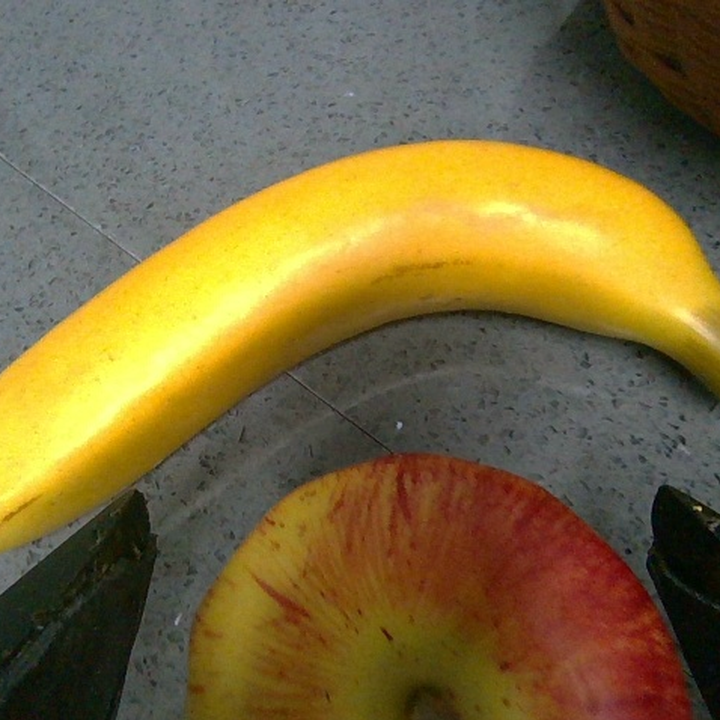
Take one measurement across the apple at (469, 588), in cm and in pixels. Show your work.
True size ≈ 5.7 cm
Edge pixels: (213, 588), (643, 588)
Size in the image = 643 - 213 = 430 px
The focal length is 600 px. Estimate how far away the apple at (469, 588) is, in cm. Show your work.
Depth = focal length × true size / size in the image = 600 × 5.7 / 430 = 8.0 cm
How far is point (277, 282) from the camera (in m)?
0.128
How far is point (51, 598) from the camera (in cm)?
7.1
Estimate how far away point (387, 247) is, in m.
0.129
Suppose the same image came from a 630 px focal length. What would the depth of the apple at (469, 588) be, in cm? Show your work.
Depth = focal length × true size / size in the image = 630 × 5.7 / 430 = 8.4 cm
